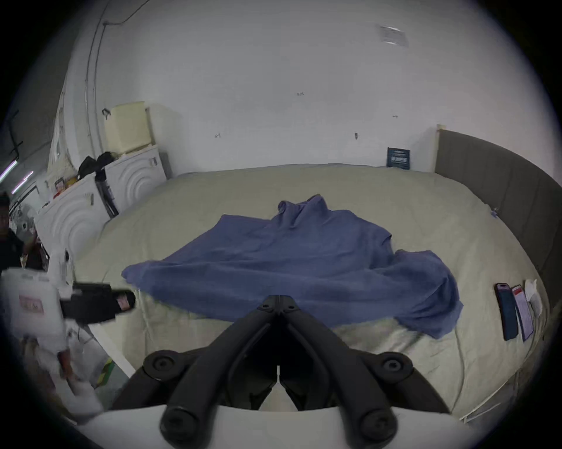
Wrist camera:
From the viewpoint of this shot, is the blue shirt at column 288, row 261 under 51 centimetres away?
Yes.

Give me the range from the camera to the bed at column 380, row 197. Round it. Say it as you would aloud.
Fifty centimetres.

Is point column 188, row 174 less than 80 centimetres out from the lens?
No.

Check if point column 158, row 303 is closer to camera than point column 399, row 129.
Yes.

